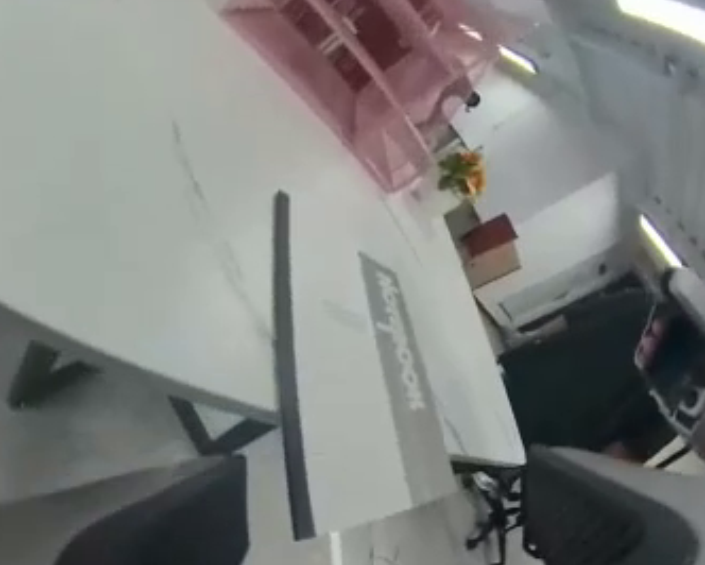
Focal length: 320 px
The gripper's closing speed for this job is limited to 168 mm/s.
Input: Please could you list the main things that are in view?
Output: A notebook, a white table, a translucent pink container, orange and yellow flowers, a reddish-brown box, ceiling lights and dark gripper fingers.
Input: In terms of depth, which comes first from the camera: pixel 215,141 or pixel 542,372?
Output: pixel 215,141
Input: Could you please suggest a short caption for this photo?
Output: Notebook on a white table
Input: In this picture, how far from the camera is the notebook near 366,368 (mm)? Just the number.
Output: 196
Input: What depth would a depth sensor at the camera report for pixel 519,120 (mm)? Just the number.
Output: 3973
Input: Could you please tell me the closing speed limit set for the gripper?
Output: 168 mm/s
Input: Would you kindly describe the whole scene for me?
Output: A pale notebook with a dark spine and a grey band of lettering lies at the edge of a white tabletop, between two dark gripper fingers. Beyond it are a translucent pink container, some orange and yellow flowers and a reddish-brown box. The view is tilted, with bright lights along the ceiling of the room.
